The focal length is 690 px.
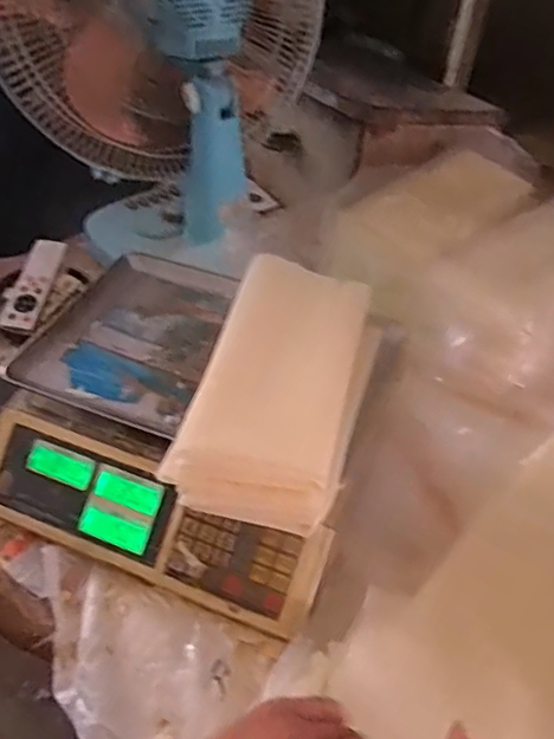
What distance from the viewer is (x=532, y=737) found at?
19.43 inches

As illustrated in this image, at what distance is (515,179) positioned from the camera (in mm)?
882

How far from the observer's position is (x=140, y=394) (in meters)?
0.63

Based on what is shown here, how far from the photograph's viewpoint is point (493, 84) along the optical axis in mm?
1433

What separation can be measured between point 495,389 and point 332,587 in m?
0.28

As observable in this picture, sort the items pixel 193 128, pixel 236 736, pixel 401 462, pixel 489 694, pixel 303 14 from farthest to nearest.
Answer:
pixel 303 14
pixel 193 128
pixel 401 462
pixel 489 694
pixel 236 736

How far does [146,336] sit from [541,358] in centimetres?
44.4

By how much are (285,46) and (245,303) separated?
47.9 centimetres

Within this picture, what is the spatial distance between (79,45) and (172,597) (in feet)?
2.09

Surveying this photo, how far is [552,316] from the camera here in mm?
782

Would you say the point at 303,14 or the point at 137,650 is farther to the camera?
the point at 303,14

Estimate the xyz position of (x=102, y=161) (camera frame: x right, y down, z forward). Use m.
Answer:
(-0.221, -0.263, 0.882)

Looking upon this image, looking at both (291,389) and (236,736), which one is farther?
(291,389)

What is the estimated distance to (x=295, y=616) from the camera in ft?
1.79

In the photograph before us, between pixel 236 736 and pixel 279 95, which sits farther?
pixel 279 95

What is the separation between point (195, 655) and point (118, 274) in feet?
1.35

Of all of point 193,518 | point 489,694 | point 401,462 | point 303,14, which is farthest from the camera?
point 303,14

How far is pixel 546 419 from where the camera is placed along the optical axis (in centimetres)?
73.9

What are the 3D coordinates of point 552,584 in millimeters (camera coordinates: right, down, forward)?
(239, 188, 588)

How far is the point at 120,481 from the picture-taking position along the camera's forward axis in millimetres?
606

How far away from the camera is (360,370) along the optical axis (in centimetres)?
62.5

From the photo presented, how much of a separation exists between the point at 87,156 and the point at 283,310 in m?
0.43

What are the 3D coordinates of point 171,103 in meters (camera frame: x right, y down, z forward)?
(-0.129, -0.324, 0.854)
